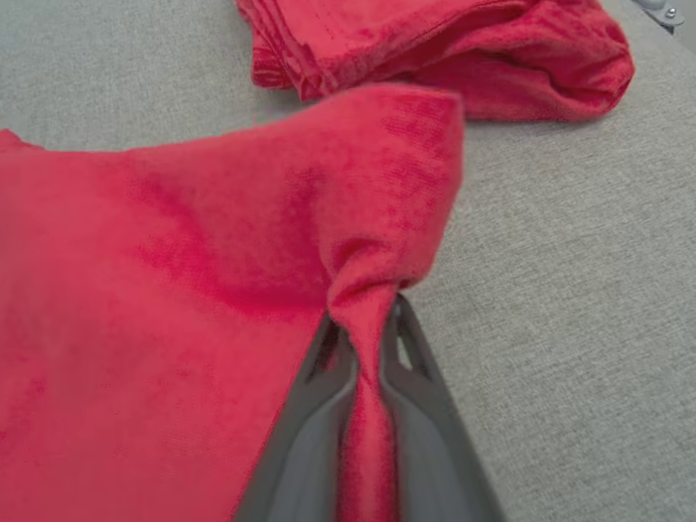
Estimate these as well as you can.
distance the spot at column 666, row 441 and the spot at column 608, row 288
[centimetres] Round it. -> 5 cm
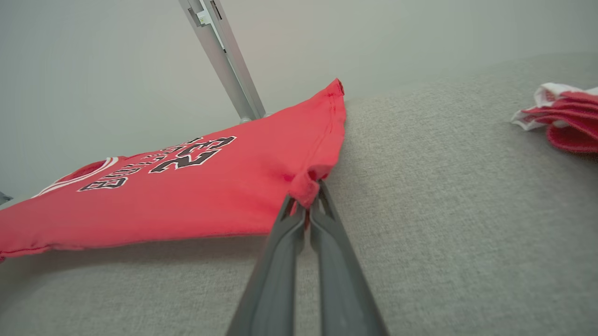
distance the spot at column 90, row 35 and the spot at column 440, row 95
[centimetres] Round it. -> 69 cm
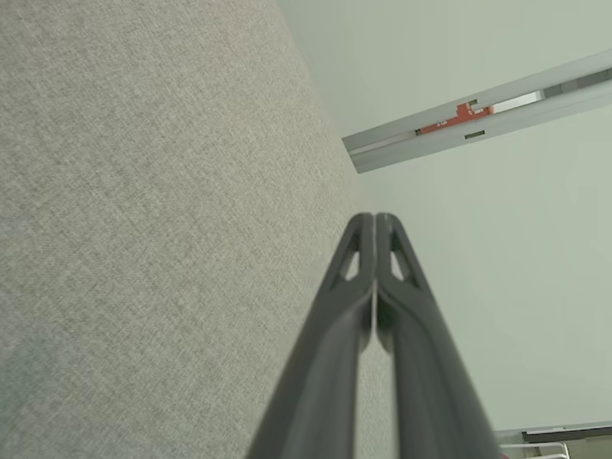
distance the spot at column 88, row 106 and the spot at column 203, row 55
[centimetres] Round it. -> 9 cm
